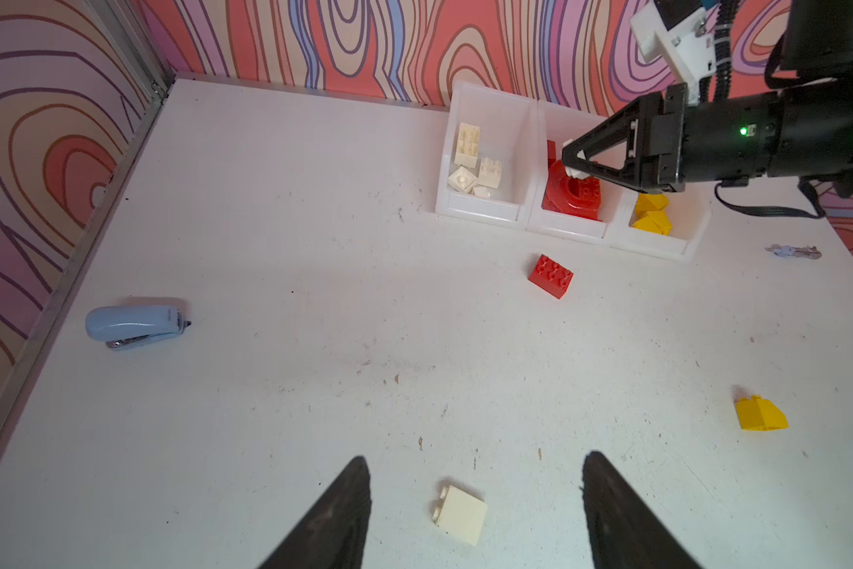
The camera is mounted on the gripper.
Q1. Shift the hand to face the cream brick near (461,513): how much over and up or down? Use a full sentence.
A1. To point right at the cream brick near (461,513), I need to shift 0.9 cm left and 20.6 cm down.

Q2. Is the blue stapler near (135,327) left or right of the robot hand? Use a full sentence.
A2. Compared with the jaws, the blue stapler near (135,327) is off to the left.

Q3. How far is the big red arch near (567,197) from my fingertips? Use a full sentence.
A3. The gap from the gripper tips to the big red arch near (567,197) is around 41.5 cm.

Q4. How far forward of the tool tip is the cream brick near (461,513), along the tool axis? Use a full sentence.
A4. The approach-axis offset between the TCP and the cream brick near (461,513) is 11.2 cm.

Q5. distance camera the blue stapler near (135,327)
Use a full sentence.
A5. The range from the camera to the blue stapler near (135,327) is 28.6 cm.

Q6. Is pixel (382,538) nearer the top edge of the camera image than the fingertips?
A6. No.

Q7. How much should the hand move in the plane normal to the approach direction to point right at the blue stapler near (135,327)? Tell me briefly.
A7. It's 29.2 cm left and 6.9 cm down.

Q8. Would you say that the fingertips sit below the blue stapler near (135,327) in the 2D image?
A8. Yes.

